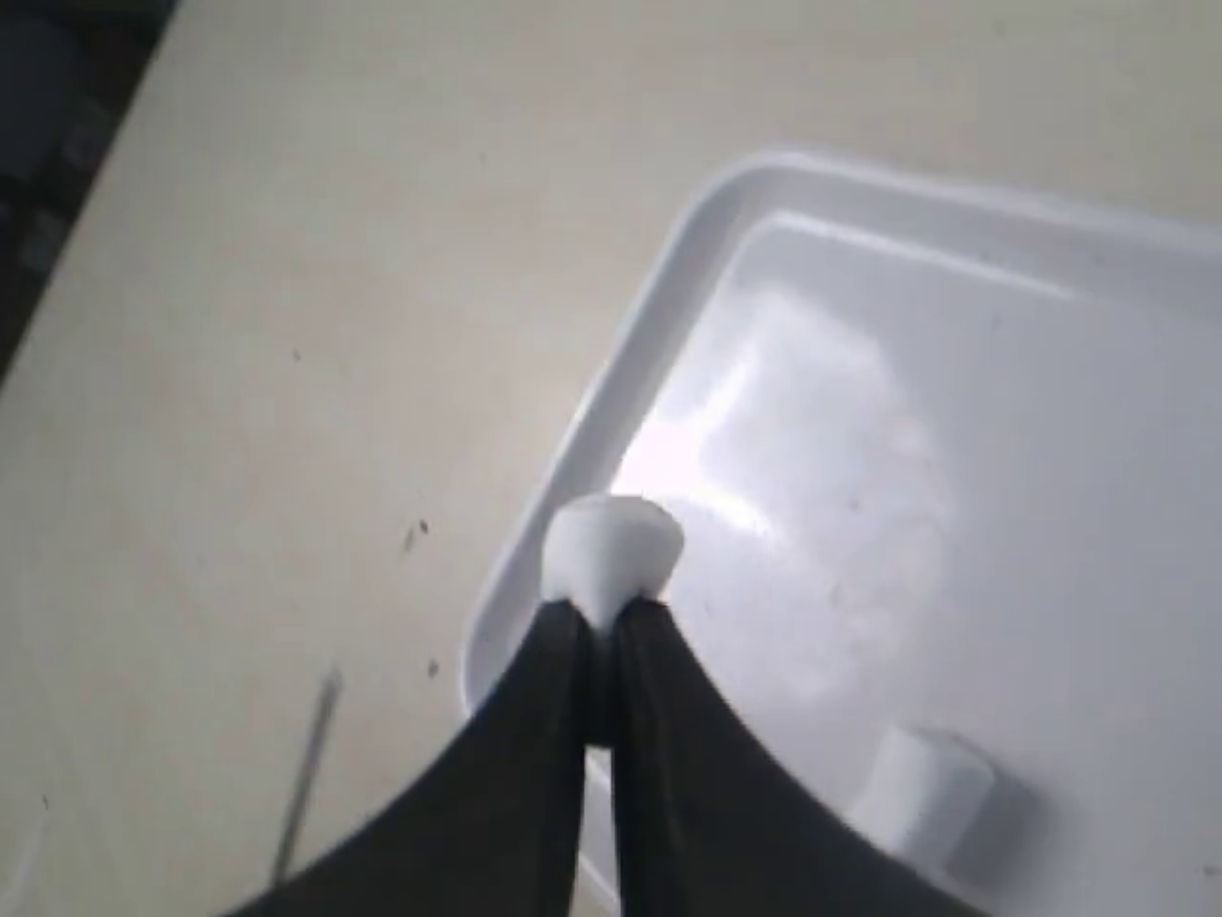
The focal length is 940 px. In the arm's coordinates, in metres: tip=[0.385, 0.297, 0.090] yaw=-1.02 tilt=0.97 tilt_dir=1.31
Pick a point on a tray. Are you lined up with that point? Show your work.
Tray: at (995, 461)
Going straight down, the gripper lands at: (950, 685)
Offset right in the picture ≈ 0.012 m
Offset up in the picture ≈ 0.045 m
Picture right, in the arm's axes = (cos(yaw), sin(yaw)) = (cos(-1.02), sin(-1.02)) = (0.523, -0.852)
Picture up, in the arm's axes = (-sin(yaw), cos(yaw)) = (0.852, 0.523)
Move = offset right * picture right + offset up * picture up = 0.012 * (0.523, -0.852) + 0.045 * (0.852, 0.523) = (0.045, 0.013) m
New position = tip + move = (0.385, 0.297) + (0.045, 0.013) = (0.430, 0.310) m
Distance to move = sqrt(0.045^2 + 0.013^2) = 0.047 m
Lined up (within 0.02 m)? 0.047 >= 0.02, so no
